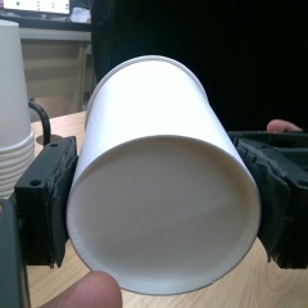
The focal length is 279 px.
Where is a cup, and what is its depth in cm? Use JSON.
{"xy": [162, 186], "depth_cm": 8.0}
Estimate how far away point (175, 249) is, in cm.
8.5
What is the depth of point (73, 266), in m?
0.259
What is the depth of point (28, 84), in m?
1.693
